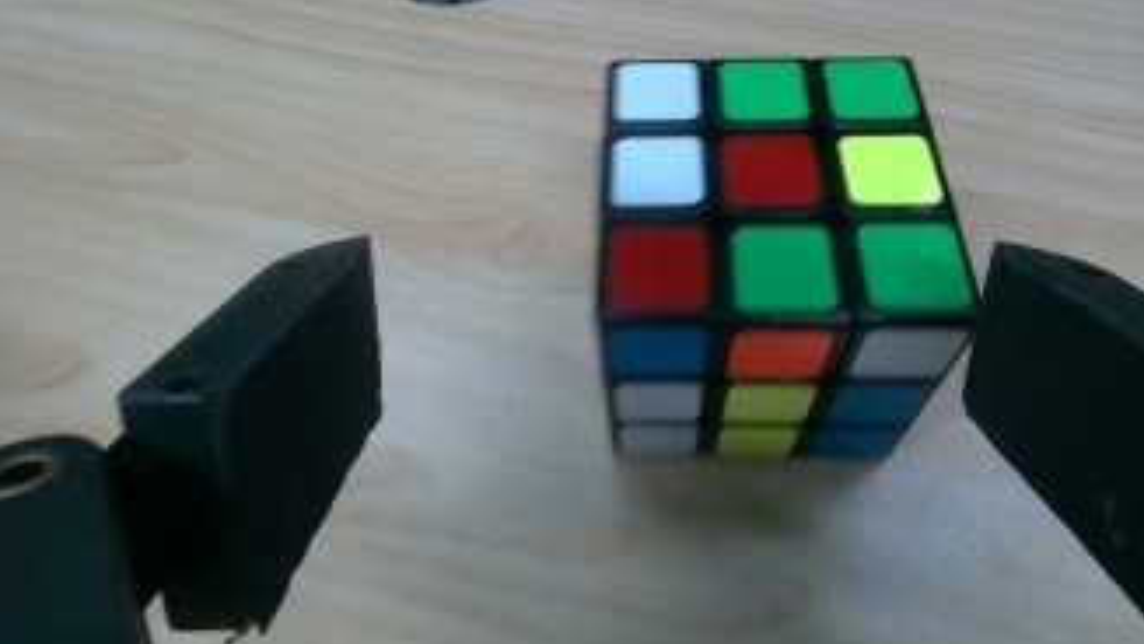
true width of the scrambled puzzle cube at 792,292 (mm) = 53
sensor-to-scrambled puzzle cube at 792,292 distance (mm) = 112
